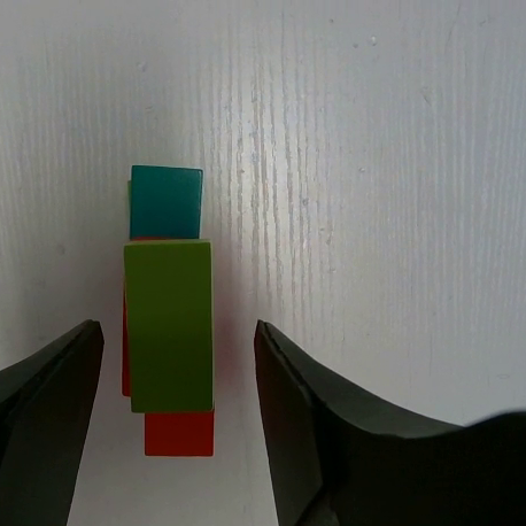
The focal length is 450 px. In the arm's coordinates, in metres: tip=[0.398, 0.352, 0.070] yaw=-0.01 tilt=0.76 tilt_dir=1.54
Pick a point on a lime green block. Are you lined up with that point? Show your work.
Lime green block: pixel (167, 272)
Going straight down, the gripper lands at: (177, 332)
Offset right in the image ≈ -0.003 m
Offset up in the image ≈ 0.022 m
Image right, in the arm's axes = (cos(yaw), sin(yaw)) = (cos(-0.01), sin(-0.01)) = (1.000, -0.010)
Image up, in the arm's axes = (-sin(yaw), cos(yaw)) = (0.010, 1.000)
Move = offset right × image right + offset up × image up = -0.003 × (1.000, -0.010) + 0.022 × (0.010, 1.000) = (-0.003, 0.022) m
Goal = tip + move = (0.398, 0.352) + (-0.003, 0.022) = (0.395, 0.374) m
Distance to move = √((-0.003)² + 0.022²) = 0.022 m
Lined up (within 0.02 m)? 0.022 ≥ 0.02, so no
